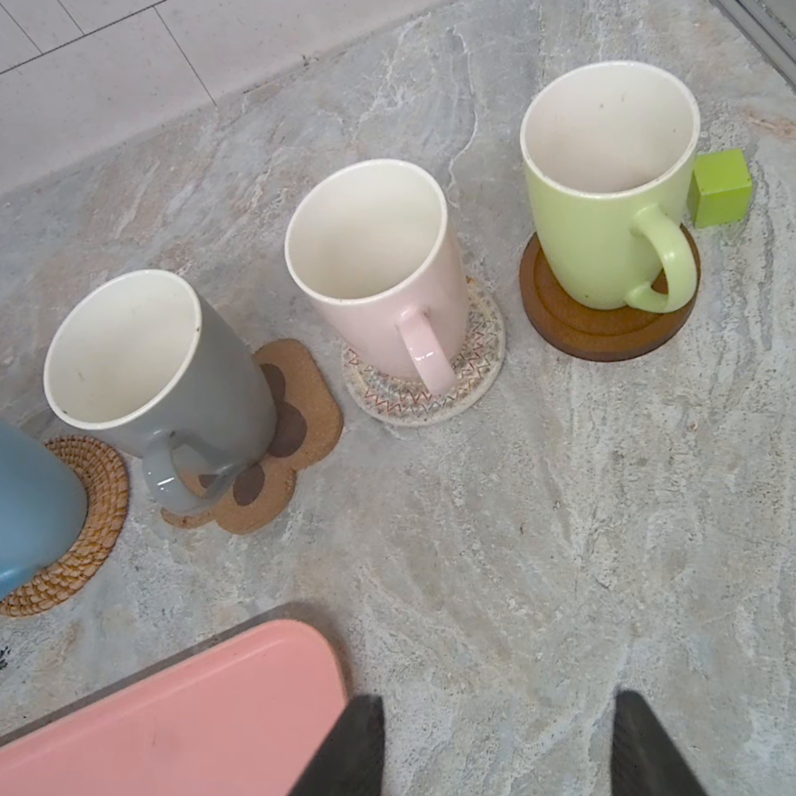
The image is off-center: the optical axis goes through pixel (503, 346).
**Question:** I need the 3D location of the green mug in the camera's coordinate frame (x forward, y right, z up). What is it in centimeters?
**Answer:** (31.9, 6.6, 12.6)

